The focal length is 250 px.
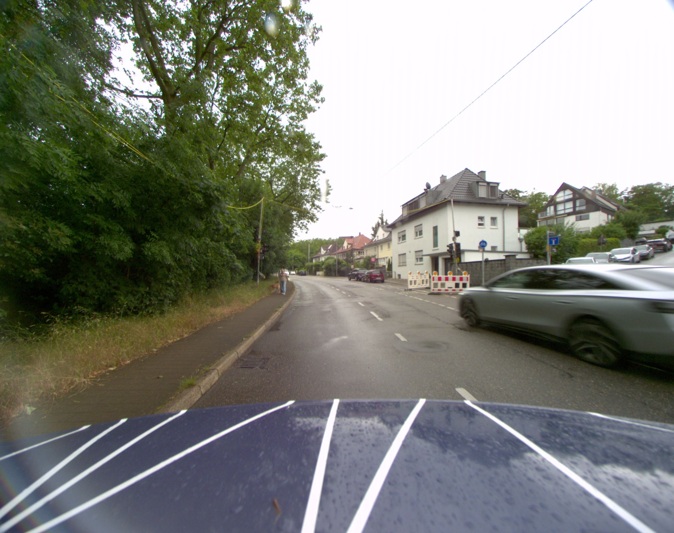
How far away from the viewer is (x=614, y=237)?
3172 cm

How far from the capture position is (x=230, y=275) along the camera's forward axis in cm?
983

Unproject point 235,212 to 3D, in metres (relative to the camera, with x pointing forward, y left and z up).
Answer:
(12.86, 5.08, 2.71)

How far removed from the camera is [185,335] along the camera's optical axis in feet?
19.4

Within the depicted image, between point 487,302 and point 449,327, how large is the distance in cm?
152

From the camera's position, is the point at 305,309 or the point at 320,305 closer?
the point at 305,309

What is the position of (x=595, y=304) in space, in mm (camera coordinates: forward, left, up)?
(3744, -3810, -556)

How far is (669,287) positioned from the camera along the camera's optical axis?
3046 millimetres

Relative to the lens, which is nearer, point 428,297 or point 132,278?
point 132,278

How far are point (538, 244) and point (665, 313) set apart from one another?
21814mm

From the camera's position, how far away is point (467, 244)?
24.2 m

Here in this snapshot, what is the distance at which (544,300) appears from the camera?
4.61 metres

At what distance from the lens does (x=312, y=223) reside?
30.4m

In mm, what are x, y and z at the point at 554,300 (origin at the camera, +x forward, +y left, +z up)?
(4364, -3742, -593)

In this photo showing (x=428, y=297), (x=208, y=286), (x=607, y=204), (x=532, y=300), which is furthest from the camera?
(x=607, y=204)

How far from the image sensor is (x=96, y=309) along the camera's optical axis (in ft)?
18.7

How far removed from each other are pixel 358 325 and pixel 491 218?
23.3m

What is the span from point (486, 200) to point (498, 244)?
14.3 ft

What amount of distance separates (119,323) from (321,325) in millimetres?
5198

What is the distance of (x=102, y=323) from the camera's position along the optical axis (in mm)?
5969

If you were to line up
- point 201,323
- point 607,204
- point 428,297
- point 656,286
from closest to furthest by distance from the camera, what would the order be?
point 656,286 → point 201,323 → point 428,297 → point 607,204

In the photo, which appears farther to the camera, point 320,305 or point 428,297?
point 428,297

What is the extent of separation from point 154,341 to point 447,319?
25.8ft
